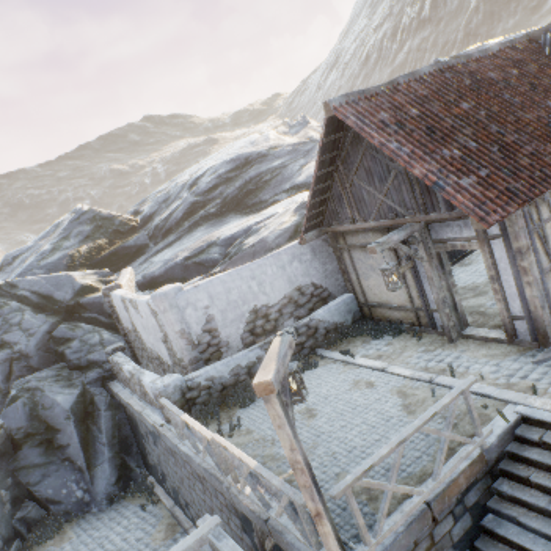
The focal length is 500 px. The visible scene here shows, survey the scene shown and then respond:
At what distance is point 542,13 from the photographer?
2950 inches

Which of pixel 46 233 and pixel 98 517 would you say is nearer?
pixel 98 517

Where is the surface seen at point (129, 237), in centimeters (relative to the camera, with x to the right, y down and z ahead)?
(-812, -214, 2838)

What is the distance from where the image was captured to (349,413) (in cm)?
1036

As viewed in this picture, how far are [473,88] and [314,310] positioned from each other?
279 inches

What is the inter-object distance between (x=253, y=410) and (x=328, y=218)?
17.3 ft

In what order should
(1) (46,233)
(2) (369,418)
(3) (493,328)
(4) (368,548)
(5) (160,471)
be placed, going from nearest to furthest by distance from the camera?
1. (4) (368,548)
2. (2) (369,418)
3. (3) (493,328)
4. (5) (160,471)
5. (1) (46,233)

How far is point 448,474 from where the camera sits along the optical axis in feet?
24.3

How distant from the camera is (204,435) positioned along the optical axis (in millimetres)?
9361

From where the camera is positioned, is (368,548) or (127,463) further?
(127,463)

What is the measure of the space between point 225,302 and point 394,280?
5024 mm

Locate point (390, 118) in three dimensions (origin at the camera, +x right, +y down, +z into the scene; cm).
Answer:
(241, -330, 1037)

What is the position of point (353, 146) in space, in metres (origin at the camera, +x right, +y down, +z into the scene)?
(1.82, -2.96, 11.41)

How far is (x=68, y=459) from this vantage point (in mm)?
17665

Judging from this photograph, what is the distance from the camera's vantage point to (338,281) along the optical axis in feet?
48.3

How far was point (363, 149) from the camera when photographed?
439 inches

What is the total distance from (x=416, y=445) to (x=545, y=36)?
11.9 m

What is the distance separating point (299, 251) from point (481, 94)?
609 centimetres

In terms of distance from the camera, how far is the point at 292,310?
14257mm

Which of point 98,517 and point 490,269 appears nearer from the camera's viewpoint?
point 490,269

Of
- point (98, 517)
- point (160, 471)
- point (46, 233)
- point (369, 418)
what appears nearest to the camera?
point (369, 418)

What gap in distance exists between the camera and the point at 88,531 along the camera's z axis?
16145 mm

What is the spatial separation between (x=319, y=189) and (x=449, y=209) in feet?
11.8
